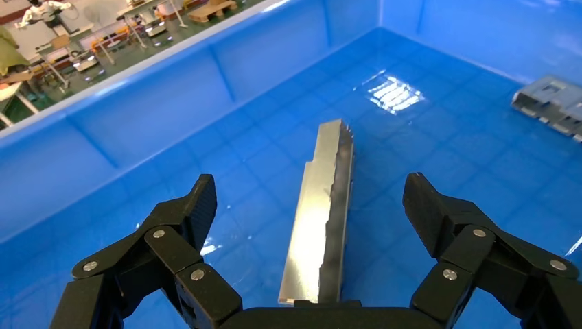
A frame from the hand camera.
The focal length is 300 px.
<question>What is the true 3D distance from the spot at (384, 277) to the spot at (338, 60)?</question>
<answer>22.7 cm</answer>
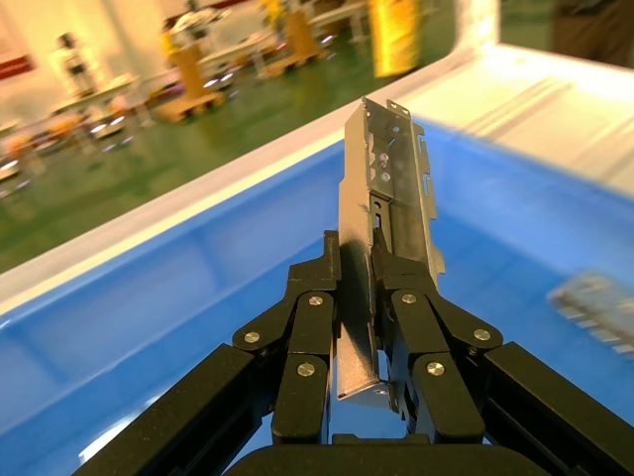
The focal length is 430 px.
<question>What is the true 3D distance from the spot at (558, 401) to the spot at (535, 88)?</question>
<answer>55.8 cm</answer>
